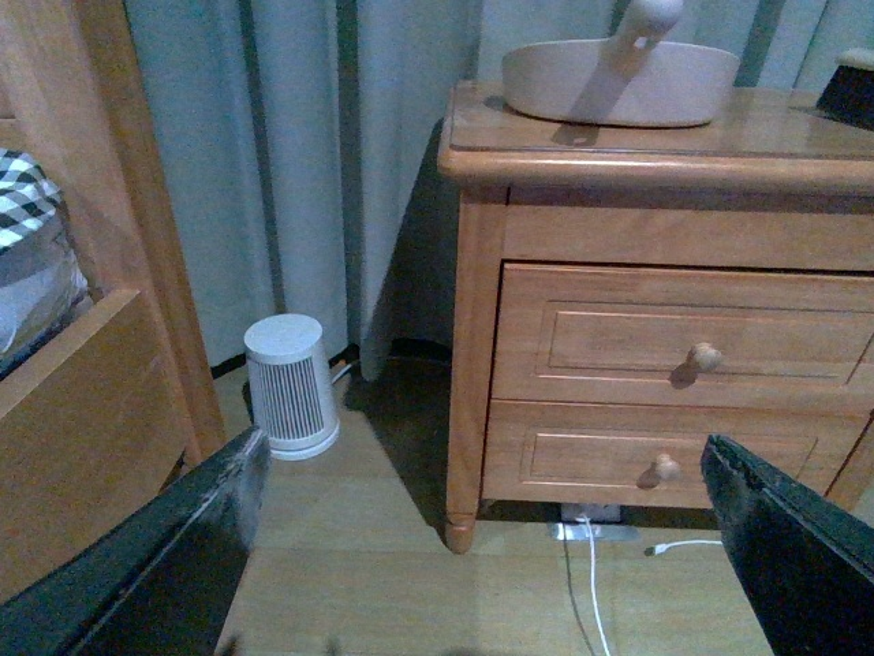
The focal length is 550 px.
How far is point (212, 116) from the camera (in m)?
0.752
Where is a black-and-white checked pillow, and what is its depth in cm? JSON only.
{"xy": [27, 205], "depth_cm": 36.9}
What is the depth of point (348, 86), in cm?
74.9
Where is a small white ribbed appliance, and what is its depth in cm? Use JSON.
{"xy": [290, 387], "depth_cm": 78.7}
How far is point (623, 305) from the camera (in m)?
0.467
